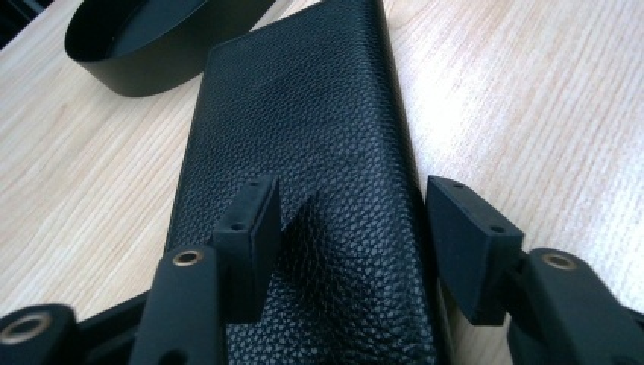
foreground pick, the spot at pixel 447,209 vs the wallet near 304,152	spot at pixel 447,209
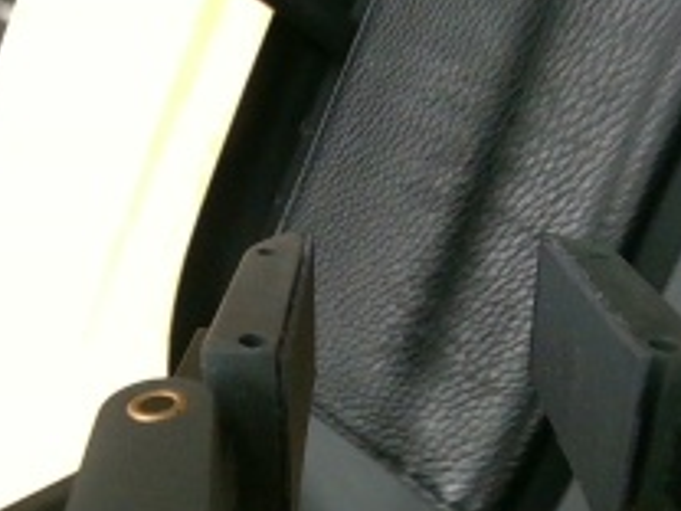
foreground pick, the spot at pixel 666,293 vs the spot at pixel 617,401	spot at pixel 617,401
